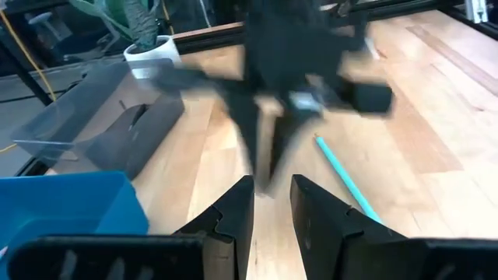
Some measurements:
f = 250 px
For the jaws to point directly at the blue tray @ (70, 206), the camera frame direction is down.
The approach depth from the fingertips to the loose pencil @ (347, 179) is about 13.5 cm.
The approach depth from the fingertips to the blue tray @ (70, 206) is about 13.7 cm.
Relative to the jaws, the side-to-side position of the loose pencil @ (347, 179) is 8.8 cm right.
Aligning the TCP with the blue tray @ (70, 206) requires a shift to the left.
